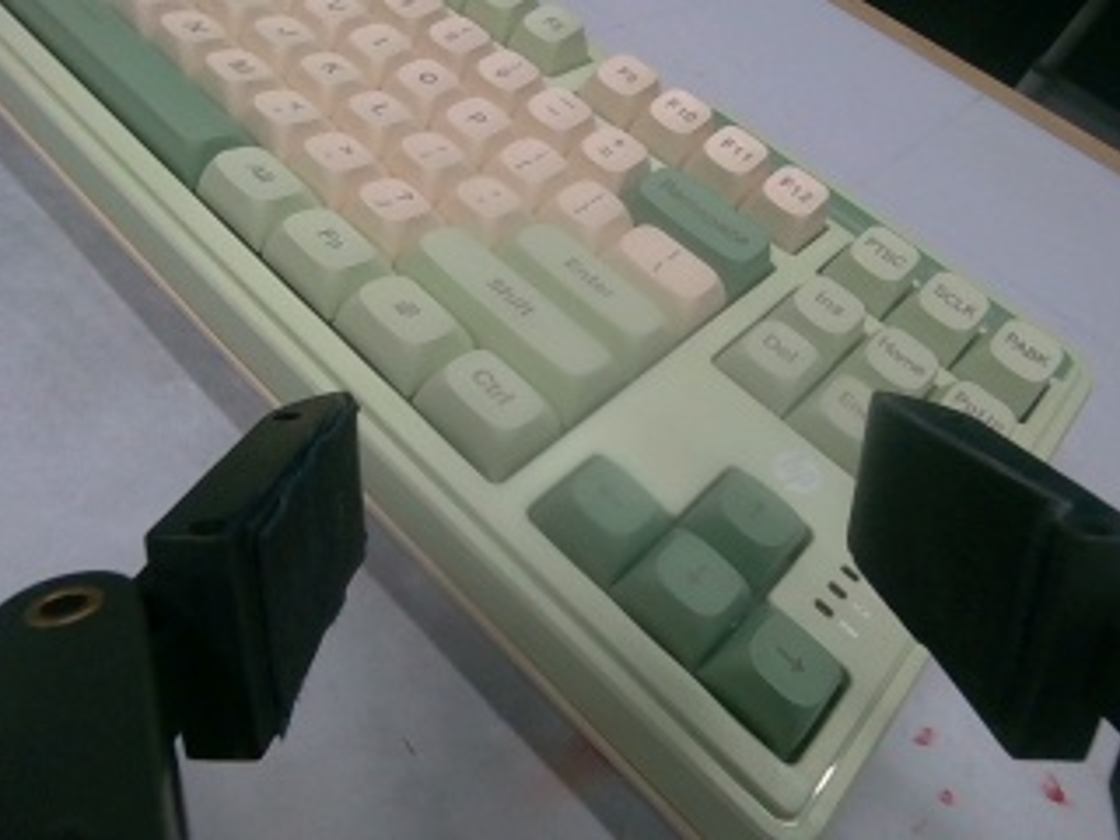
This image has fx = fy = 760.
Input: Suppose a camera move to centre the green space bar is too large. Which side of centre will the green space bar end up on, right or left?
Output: Right.
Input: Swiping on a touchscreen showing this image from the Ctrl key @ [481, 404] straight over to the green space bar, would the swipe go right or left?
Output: Left.
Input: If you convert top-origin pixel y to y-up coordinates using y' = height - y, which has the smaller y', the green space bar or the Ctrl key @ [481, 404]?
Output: The Ctrl key.
